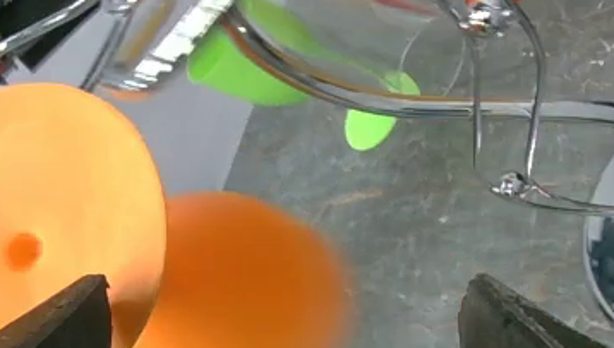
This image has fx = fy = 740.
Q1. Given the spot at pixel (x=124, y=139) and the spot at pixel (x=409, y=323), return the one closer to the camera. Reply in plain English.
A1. That's the spot at pixel (x=124, y=139).

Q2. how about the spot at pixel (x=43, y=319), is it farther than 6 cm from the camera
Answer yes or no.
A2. yes

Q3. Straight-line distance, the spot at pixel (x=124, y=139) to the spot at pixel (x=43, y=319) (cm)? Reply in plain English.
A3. Looks like 5.6 cm.

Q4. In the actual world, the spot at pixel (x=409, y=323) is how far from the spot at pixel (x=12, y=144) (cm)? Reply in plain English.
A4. My estimate is 40.8 cm.

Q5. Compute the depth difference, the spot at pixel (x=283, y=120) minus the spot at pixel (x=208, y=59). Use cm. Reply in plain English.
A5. It's 22.5 cm deeper.

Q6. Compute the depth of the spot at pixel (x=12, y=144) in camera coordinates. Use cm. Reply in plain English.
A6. Approximately 16.9 cm.

